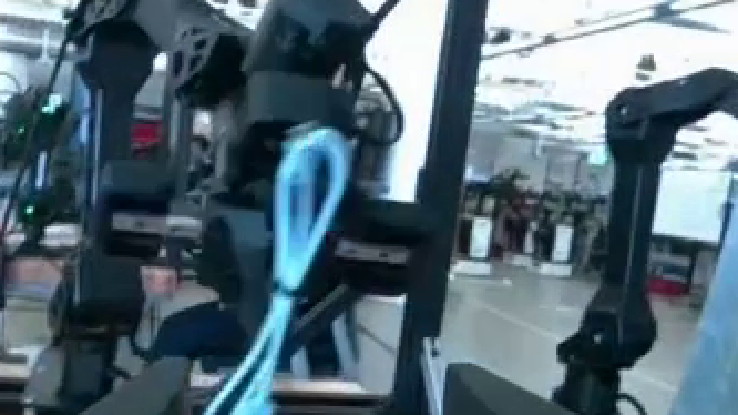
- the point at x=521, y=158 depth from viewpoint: 15.4 feet.
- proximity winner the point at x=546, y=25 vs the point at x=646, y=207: The point at x=646, y=207.
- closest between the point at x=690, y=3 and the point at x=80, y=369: The point at x=80, y=369.
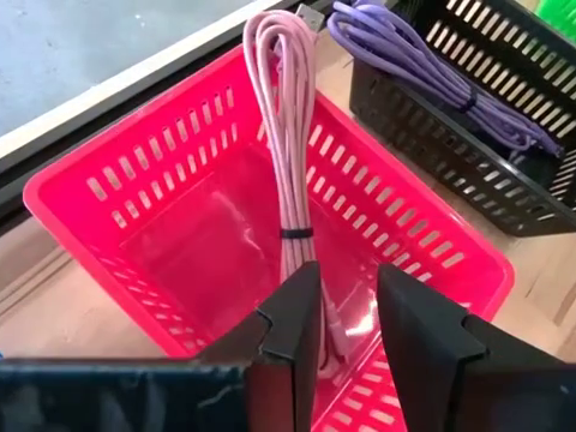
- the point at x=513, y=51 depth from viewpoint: 0.8 feet.
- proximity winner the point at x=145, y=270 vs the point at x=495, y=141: The point at x=145, y=270.
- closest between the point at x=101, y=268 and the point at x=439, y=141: The point at x=101, y=268.
